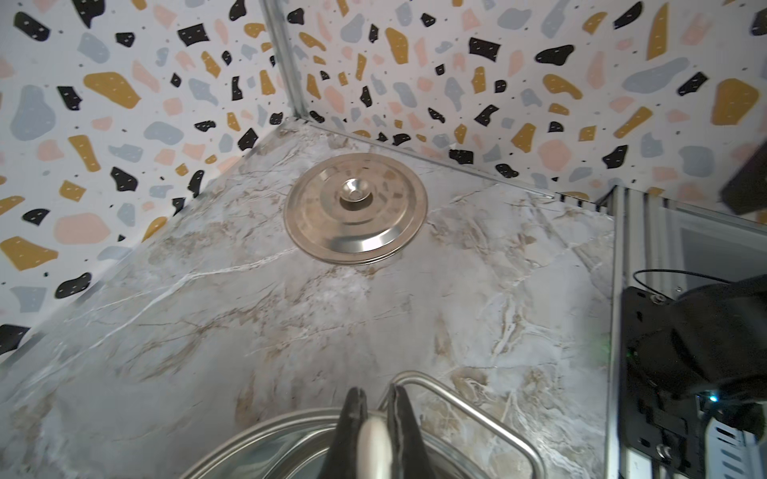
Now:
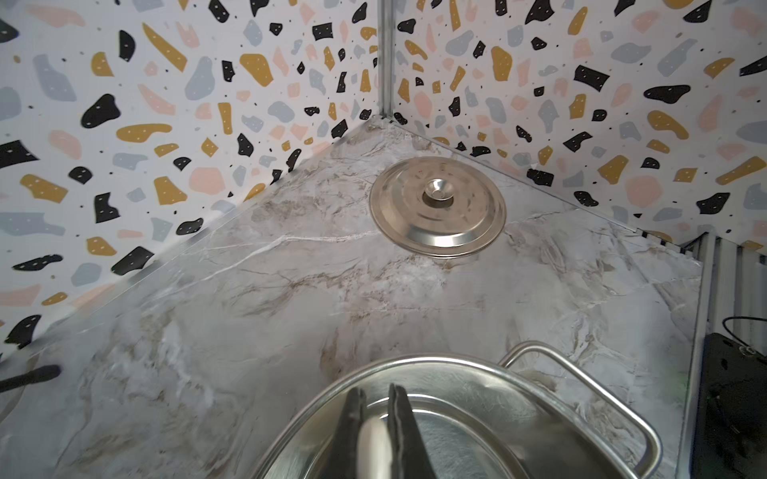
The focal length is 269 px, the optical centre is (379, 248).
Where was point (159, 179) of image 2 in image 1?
[8, 242]
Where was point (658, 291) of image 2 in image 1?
[577, 254]
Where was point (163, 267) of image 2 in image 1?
[41, 342]
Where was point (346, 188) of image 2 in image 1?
[258, 205]
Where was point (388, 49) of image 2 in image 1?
[282, 44]
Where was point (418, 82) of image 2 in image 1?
[324, 75]
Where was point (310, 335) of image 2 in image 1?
[221, 385]
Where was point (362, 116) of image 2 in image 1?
[273, 121]
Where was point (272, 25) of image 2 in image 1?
[119, 36]
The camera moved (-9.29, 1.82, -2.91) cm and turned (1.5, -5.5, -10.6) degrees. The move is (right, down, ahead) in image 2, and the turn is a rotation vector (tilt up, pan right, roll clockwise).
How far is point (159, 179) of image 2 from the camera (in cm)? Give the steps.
In image 1: (8, 242)
Lens distortion: small
Corrected for the turn = (8, 242) rotated by (-1.5, 5.5, 10.6) degrees = (81, 191)
Parallax in x = 81 - 159 = -78 px
Pixels from centre = 81 - 379 = -298 px
Depth = (focal length * move right - pixels from centre * move ahead) / parallax = (269 * (-9.29) - (-298) * (-2.91)) / (-78) = (-2499.01 - 867.18) / (-78) = -3366.19 / (-78) = 43.2 cm
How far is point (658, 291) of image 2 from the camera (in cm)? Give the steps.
In image 1: (577, 254)
Lens distortion: small
Corrected for the turn = (577, 254) rotated by (-1.5, 5.5, 10.6) degrees = (615, 304)
Parallax in x = 615 - 658 = -43 px
Pixels from centre = 615 - 379 = 236 px
Depth = (focal length * move right - pixels from centre * move ahead) / parallax = (269 * (-9.29) - 236 * (-2.91)) / (-43) = (-2499.01 - (-686.76)) / (-43) = -1812.25 / (-43) = 42.1 cm
